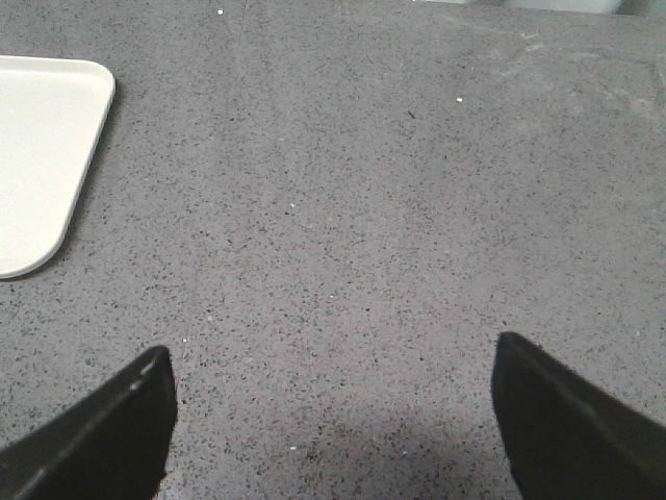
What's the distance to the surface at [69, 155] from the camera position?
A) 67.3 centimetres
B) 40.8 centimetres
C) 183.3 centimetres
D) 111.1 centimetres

B) 40.8 centimetres

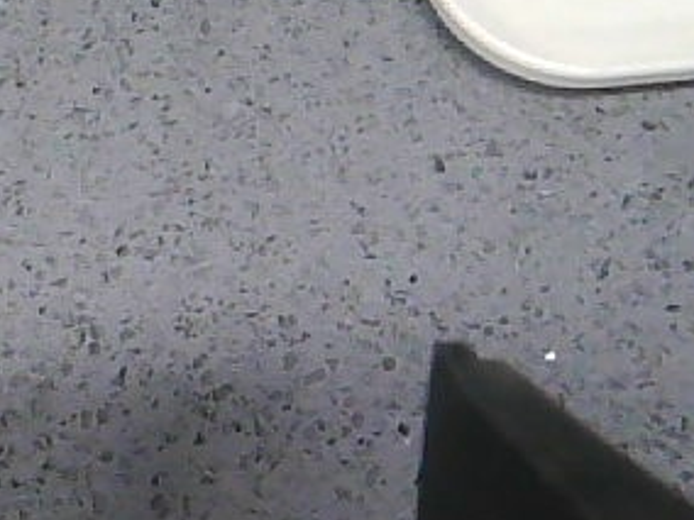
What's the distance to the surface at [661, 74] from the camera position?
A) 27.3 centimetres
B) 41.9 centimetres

A) 27.3 centimetres

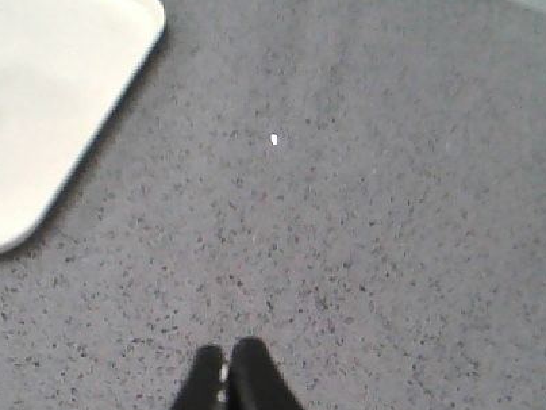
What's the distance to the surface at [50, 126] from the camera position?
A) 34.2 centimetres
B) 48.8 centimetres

A) 34.2 centimetres

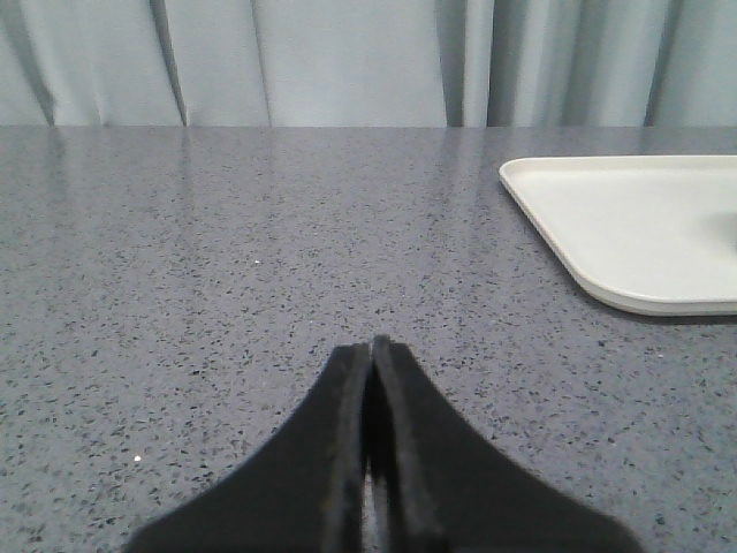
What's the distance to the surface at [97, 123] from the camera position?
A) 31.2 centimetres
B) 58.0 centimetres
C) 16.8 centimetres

B) 58.0 centimetres

